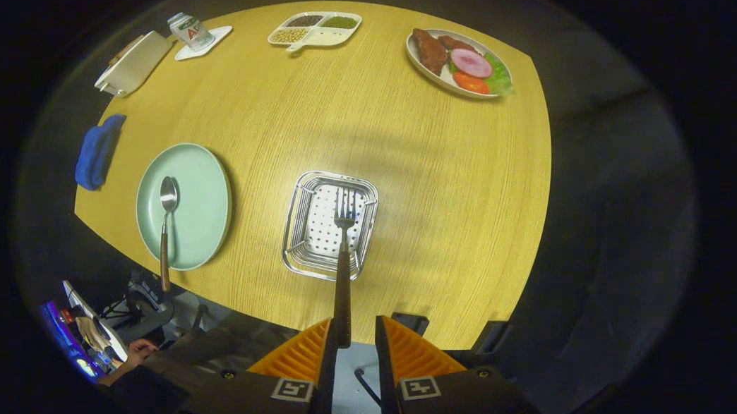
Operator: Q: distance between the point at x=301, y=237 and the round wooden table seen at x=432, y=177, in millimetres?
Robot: 194 mm.
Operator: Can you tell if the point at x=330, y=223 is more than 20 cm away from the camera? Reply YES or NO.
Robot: YES.
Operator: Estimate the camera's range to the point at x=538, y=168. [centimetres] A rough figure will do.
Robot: 32 cm.
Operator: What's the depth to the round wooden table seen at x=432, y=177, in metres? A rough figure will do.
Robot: 0.31 m.
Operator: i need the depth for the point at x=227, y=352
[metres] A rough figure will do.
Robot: 0.48 m.
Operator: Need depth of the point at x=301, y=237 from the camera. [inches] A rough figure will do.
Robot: 11 in.
